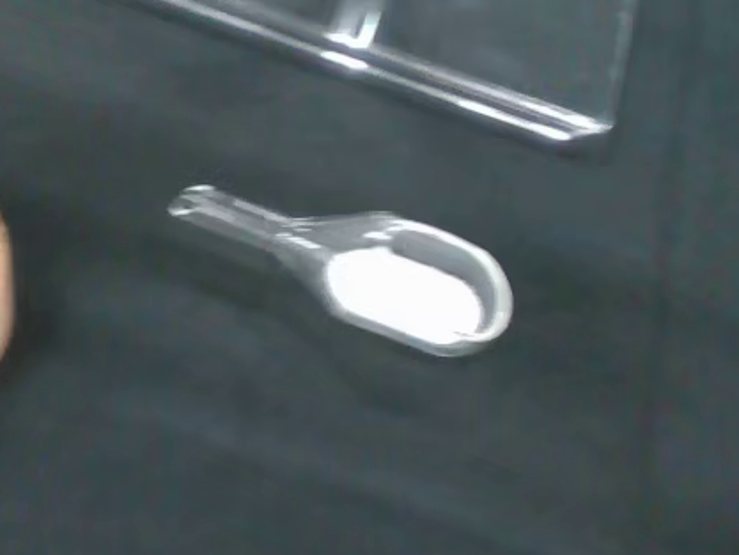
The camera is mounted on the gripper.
distance camera the weighing funnel near [374, 273] 0.341 metres
Quick one: depth of the spot at pixel [270, 254]? 0.340 metres
Estimate the distance between the camera and the spot at pixel [488, 105]. 0.395 metres
which is nearer, the spot at pixel [427, 348] or the spot at pixel [458, 116] the spot at pixel [427, 348]
